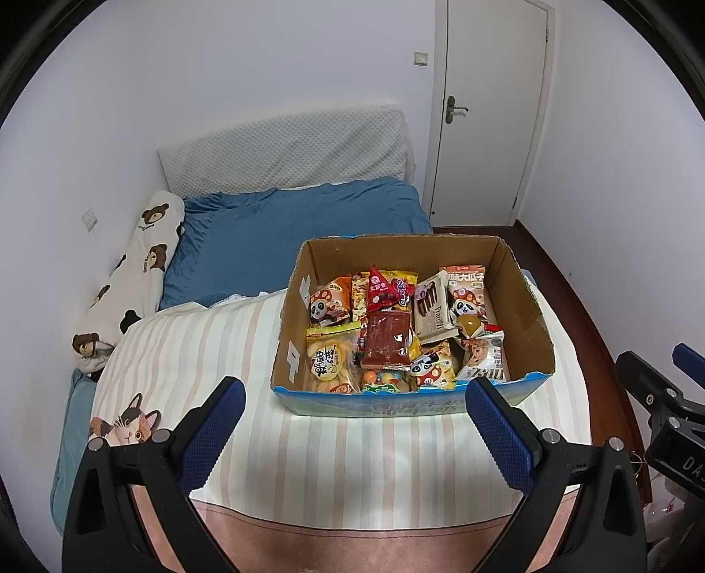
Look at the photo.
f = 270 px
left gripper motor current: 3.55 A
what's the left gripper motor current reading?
The left gripper motor current is 3.55 A.

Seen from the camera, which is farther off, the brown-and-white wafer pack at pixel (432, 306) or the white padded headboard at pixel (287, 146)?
The white padded headboard

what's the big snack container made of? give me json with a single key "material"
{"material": "cardboard"}

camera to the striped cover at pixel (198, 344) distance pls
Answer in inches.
About 15.9 in

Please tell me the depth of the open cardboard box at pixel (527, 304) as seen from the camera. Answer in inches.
About 13.2 in

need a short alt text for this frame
Box of packaged snacks on a bed

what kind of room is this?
It looks like a bedroom with white walls and a bed.

